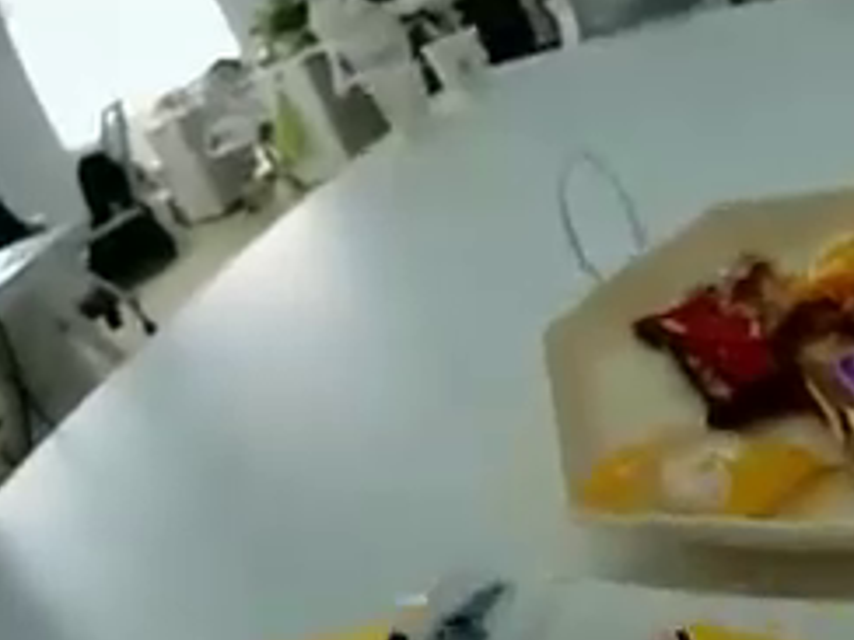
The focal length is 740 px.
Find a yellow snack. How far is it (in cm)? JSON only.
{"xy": [694, 473], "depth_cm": 22.9}
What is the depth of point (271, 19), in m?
3.81
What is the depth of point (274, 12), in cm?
379.5
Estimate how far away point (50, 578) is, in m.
0.35
